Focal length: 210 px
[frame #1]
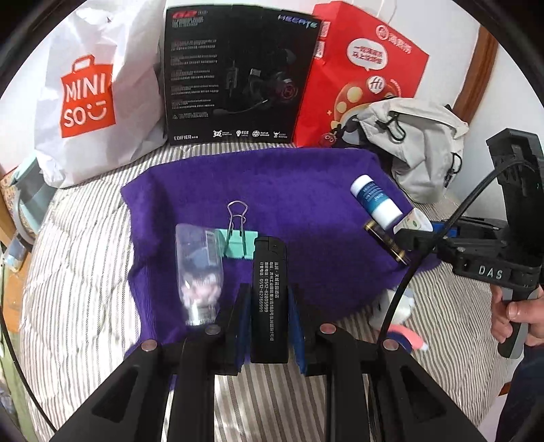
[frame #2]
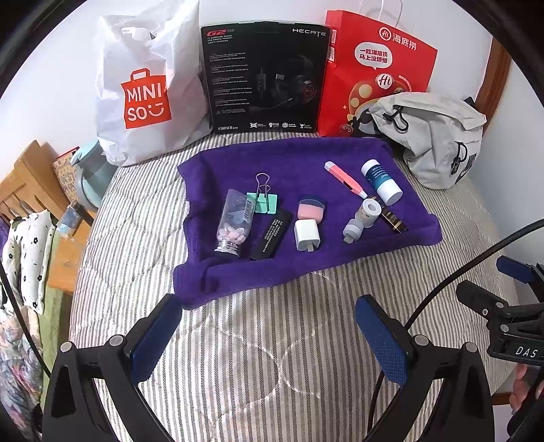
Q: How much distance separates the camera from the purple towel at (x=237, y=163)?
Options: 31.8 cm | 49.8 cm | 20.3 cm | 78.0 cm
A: 31.8 cm
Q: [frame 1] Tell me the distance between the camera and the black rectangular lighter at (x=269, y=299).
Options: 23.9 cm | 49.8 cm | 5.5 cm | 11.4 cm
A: 11.4 cm
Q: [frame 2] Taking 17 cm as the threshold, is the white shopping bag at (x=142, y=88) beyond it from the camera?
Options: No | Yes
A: Yes
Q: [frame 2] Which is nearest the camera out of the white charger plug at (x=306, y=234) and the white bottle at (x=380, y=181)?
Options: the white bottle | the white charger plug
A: the white charger plug
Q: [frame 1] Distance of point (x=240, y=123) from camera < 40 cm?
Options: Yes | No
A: Yes
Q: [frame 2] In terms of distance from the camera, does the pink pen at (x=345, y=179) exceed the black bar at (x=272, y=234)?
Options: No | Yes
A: Yes
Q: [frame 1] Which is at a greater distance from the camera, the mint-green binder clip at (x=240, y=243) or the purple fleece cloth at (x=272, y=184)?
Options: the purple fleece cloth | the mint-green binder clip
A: the purple fleece cloth
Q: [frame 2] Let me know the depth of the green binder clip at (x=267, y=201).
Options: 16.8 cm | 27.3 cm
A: 27.3 cm
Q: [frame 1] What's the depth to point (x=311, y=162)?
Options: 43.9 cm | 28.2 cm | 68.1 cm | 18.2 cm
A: 28.2 cm
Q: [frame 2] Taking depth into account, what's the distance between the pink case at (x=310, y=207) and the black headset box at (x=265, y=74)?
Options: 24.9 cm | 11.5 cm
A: 24.9 cm
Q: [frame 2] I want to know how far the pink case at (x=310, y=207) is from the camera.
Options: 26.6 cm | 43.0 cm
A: 26.6 cm
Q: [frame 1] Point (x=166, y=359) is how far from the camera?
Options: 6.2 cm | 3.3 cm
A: 6.2 cm
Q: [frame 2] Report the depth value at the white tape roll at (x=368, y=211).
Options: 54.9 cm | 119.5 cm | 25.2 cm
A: 25.2 cm
